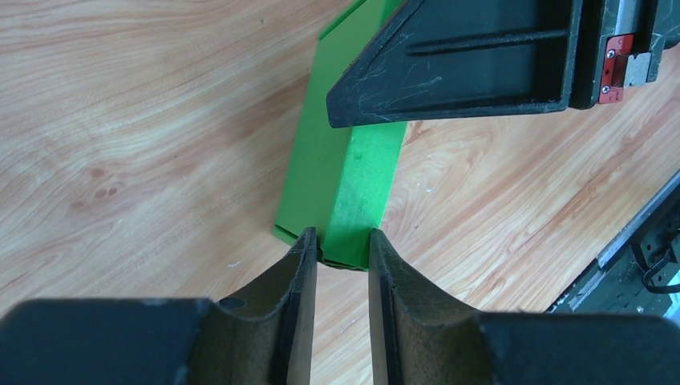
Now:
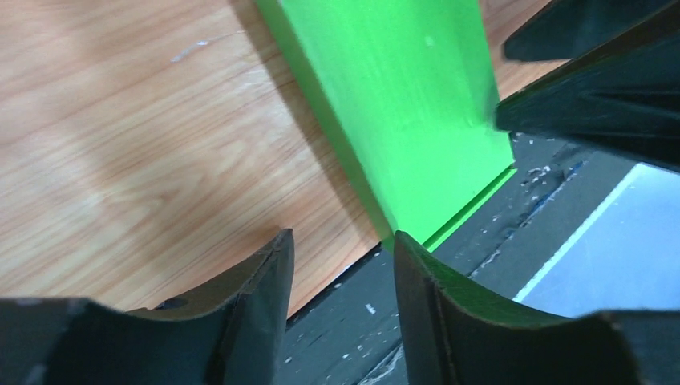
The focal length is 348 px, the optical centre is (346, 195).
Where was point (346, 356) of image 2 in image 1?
out of view
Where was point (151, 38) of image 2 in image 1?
[332, 325]
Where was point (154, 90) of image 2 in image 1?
[332, 348]
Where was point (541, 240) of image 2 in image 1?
out of view
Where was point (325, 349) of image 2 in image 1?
out of view
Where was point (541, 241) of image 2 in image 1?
out of view
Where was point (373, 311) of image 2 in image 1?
out of view
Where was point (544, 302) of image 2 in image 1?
out of view
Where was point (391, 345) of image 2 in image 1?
out of view
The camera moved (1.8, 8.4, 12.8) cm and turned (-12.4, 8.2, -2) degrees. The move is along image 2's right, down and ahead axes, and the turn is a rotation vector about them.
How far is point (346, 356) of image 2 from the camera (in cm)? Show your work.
Same point in image 1: out of view, so can't triangulate
Depth ≈ 18.7 cm
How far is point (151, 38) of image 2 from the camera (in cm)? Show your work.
Same point in image 1: (332, 325)
Lens distortion: small
Corrected for the turn = (332, 325) rotated by (12.4, -8.2, 2) degrees = (280, 244)
Parallax in y = 244 - 38 = 206 px
Pixels from centre = 244 - 195 = 49 px
Depth = (focal length × move down - pixels from centre × move ahead) / parallax = (348 × 8.4 - 49 × 12.8) / 206 = (2923.2 - 627.2) / 206 = 2296 / 206 = 11.1 cm
